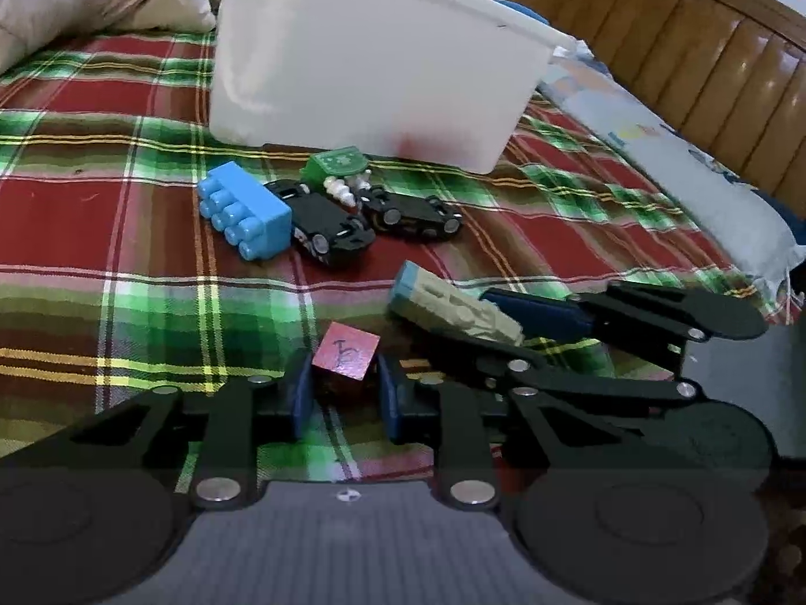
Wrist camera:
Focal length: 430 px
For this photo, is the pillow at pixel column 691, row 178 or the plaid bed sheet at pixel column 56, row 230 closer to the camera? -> the plaid bed sheet
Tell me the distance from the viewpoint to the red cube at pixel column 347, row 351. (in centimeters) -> 14.6 cm
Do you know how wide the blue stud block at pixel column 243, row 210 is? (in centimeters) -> 2.9 cm
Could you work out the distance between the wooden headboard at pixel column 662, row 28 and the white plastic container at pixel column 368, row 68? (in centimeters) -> 105.3 cm
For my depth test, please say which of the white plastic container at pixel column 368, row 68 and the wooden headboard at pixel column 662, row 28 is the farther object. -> the wooden headboard
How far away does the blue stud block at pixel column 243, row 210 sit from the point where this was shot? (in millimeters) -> 184 mm
